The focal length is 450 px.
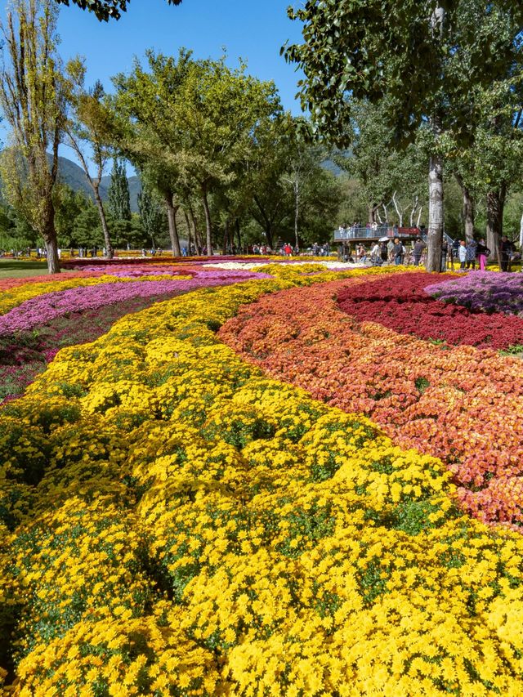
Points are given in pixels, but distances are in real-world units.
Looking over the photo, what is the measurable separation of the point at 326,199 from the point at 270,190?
958 centimetres

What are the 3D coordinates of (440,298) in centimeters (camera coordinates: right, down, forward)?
(467, -130, 1166)

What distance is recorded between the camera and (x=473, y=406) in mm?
5254

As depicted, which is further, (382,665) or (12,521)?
(12,521)

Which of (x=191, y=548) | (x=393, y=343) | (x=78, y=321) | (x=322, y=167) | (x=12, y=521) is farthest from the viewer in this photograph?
(x=322, y=167)

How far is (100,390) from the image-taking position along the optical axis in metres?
6.72

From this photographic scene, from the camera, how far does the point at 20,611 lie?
10.4ft

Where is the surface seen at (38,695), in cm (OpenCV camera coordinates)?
(-120, 188, 242)

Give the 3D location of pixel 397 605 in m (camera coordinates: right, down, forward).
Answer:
(0.81, 1.53, 2.67)

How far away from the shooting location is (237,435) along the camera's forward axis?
5.29 meters

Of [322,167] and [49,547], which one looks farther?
[322,167]

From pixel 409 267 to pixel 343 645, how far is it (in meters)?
21.3

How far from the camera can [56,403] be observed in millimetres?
6371

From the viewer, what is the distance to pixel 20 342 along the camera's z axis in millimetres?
10805

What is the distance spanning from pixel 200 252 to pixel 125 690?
55.5m

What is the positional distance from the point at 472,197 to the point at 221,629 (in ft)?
115

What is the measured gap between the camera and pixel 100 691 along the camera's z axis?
2400 millimetres

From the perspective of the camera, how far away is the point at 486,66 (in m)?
6.61

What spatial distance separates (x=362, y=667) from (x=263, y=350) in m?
6.56

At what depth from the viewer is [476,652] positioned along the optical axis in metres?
2.37

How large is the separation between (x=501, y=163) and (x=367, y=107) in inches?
880

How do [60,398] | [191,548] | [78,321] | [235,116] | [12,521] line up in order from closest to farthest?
[191,548] < [12,521] < [60,398] < [78,321] < [235,116]

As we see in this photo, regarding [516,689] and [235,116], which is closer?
[516,689]
